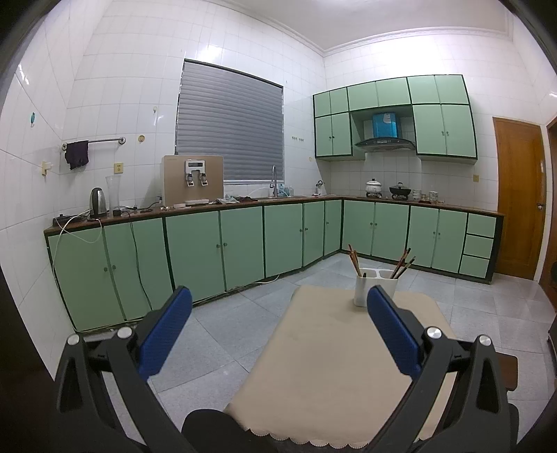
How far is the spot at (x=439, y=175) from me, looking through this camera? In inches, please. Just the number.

87

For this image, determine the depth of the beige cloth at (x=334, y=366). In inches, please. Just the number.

17

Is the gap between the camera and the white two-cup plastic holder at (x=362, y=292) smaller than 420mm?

No.

